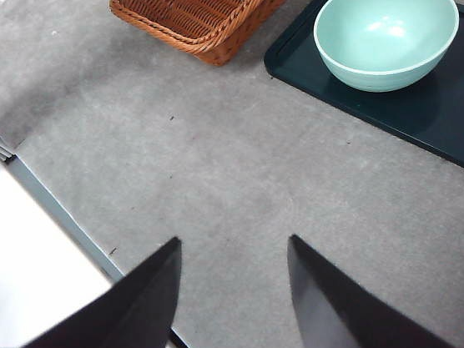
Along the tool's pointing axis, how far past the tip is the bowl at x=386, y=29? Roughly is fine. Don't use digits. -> Thirty centimetres.
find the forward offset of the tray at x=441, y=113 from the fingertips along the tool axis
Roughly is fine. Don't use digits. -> Twenty-three centimetres.
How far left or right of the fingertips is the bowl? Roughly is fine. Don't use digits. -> Right by sixteen centimetres.
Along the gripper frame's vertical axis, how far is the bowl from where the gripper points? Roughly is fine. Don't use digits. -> Up by six centimetres.
